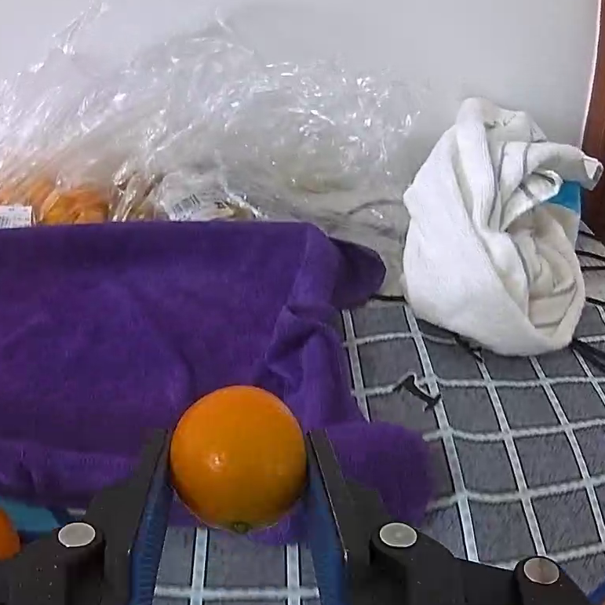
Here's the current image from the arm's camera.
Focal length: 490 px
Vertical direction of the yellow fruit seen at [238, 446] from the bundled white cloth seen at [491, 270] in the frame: down
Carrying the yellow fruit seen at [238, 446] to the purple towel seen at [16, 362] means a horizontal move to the left in the frame.
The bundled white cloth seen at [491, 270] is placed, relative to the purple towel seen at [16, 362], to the right in this shot.
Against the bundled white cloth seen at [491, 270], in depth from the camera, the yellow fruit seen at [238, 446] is closer.
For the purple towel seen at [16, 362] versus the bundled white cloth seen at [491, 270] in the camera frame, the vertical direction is down.
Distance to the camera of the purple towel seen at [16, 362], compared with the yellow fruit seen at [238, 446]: farther.
